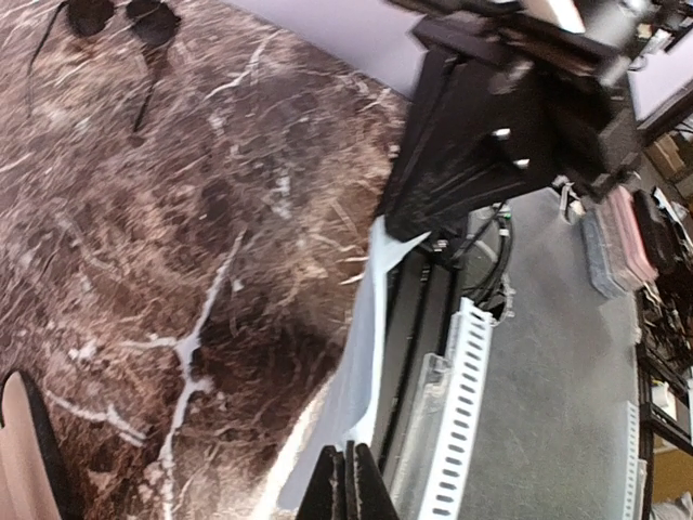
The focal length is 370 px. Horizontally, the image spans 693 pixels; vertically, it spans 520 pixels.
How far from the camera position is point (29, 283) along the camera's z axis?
189 millimetres

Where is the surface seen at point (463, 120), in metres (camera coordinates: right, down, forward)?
(0.043, -0.047, 0.115)

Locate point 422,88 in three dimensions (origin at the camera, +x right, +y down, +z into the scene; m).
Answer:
(0.034, -0.069, 0.135)

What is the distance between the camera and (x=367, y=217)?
34.1 cm

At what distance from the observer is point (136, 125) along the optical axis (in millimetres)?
278

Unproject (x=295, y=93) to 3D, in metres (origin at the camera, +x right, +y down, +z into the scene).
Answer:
(-0.047, -0.185, 0.382)

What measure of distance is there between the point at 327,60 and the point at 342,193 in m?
0.227

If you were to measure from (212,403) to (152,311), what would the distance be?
7.2 centimetres

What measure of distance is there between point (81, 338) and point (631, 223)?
678mm

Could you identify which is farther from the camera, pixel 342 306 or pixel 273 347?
pixel 342 306

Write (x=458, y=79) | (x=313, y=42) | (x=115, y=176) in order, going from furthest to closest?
1. (x=313, y=42)
2. (x=115, y=176)
3. (x=458, y=79)

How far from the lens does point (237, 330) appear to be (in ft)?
0.798

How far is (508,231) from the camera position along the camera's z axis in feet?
1.306

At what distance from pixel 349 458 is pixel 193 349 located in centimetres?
17.1

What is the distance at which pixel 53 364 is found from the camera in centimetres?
17.8

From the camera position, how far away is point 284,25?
0.445 meters

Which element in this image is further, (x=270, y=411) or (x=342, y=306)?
(x=342, y=306)

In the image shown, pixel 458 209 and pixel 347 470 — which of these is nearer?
pixel 347 470

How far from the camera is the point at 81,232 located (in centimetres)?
22.0

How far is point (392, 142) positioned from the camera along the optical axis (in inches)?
16.28

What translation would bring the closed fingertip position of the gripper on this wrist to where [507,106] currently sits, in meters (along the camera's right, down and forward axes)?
(0.054, -0.105, 0.014)

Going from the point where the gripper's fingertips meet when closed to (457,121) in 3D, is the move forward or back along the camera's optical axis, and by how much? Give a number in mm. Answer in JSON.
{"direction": "forward", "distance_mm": 25}

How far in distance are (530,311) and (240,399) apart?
0.325 metres

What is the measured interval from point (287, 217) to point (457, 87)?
20.6 centimetres

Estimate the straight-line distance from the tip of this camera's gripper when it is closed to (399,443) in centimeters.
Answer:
18.5

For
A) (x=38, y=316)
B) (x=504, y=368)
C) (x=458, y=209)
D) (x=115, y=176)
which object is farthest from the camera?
(x=504, y=368)

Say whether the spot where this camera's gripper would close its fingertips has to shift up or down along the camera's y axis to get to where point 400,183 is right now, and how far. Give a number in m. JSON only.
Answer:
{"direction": "up", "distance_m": 0.085}
